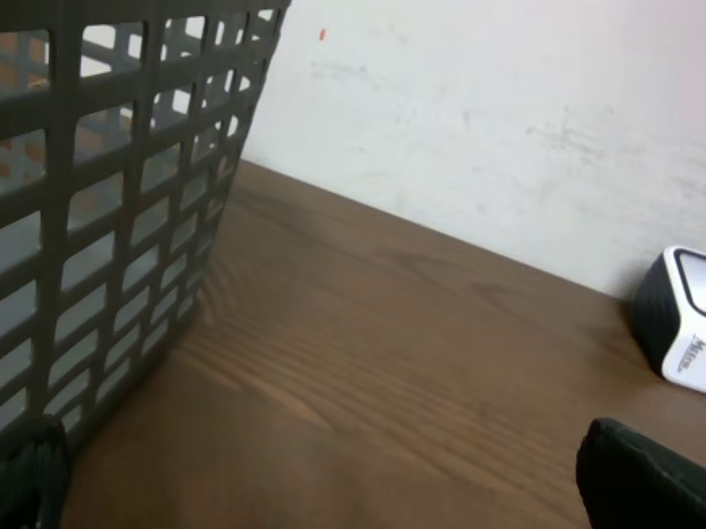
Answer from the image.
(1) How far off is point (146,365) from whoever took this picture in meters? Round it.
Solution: 0.31 meters
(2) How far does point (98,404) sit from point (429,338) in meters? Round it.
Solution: 0.27 meters
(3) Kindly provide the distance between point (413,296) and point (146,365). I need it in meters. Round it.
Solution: 0.26 meters
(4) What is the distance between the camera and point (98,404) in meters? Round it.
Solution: 0.26 meters
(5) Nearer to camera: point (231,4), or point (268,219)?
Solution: Point (231,4)
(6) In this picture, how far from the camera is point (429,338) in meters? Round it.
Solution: 0.44 meters
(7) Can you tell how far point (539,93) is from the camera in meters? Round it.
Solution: 0.55 meters
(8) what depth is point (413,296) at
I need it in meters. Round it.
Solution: 0.50 meters
